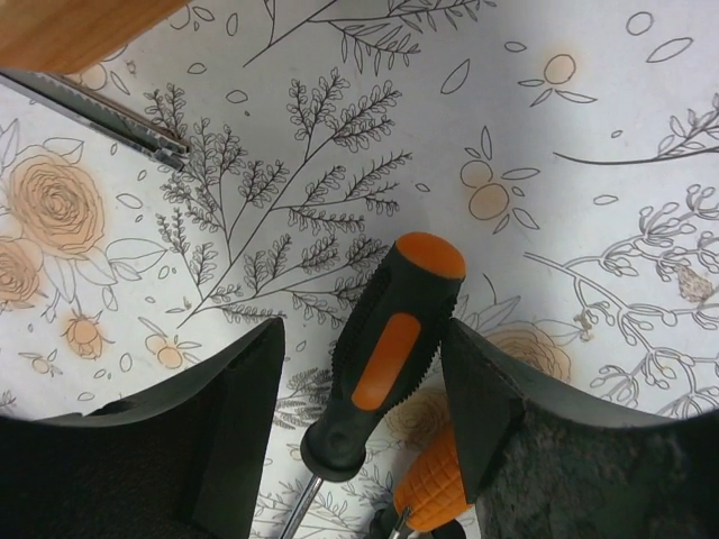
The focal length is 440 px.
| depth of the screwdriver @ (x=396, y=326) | 130mm |
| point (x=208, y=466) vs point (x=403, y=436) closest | point (x=208, y=466) |
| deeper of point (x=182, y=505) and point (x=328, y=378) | point (x=328, y=378) |
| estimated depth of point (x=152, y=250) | 164mm |
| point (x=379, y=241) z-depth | 151mm |
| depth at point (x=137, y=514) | 61mm |
